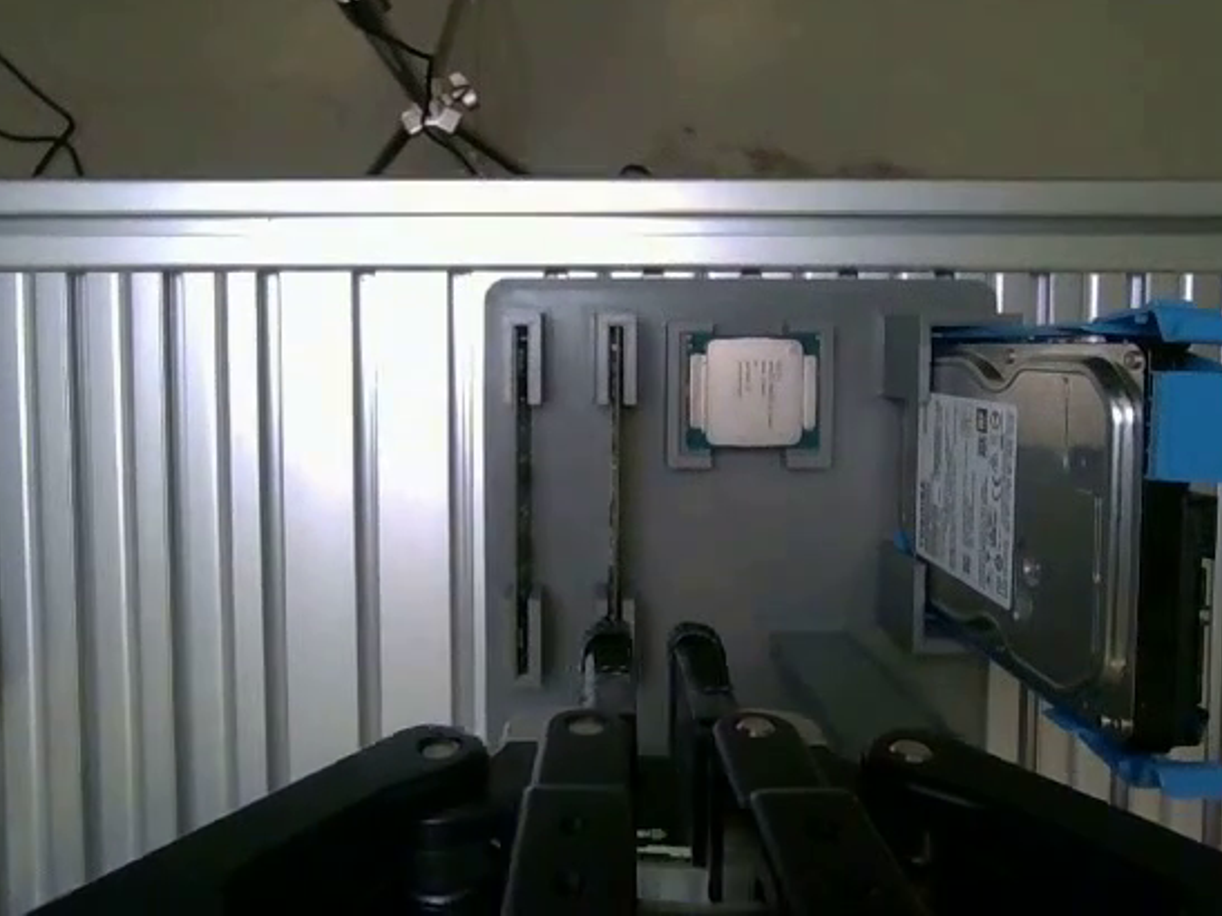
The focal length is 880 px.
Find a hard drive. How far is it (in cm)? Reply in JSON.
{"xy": [1066, 559], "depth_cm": 23.1}
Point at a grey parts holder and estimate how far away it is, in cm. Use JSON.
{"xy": [758, 541], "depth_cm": 35.5}
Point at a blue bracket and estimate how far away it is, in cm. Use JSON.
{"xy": [1205, 780], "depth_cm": 20.0}
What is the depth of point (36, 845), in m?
0.368
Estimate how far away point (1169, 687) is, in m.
0.208
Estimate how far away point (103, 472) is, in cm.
36.2
